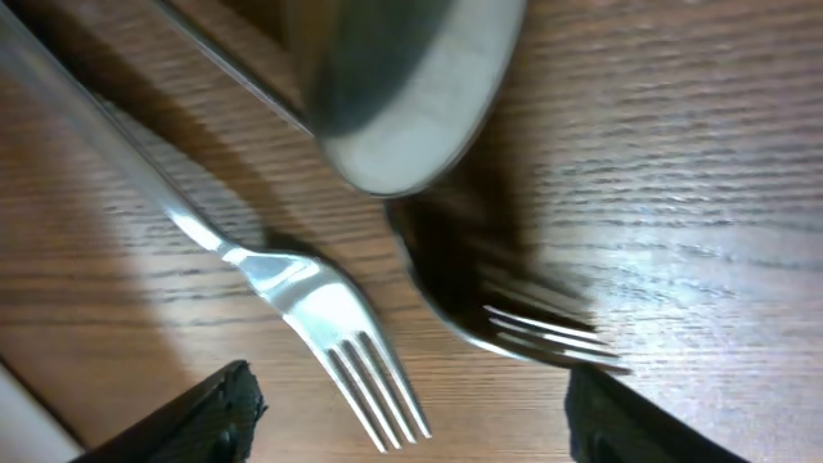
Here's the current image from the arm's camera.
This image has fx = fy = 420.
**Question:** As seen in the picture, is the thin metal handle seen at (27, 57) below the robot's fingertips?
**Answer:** no

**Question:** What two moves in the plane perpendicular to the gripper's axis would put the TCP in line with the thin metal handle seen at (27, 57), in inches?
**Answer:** 3.3in to the left; 2.7in up

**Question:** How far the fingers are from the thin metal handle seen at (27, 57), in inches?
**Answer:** 4.4in

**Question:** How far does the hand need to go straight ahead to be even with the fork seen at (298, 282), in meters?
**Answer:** 0.026m

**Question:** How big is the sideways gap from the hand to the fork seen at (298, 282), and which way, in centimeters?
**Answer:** 3.0cm to the left

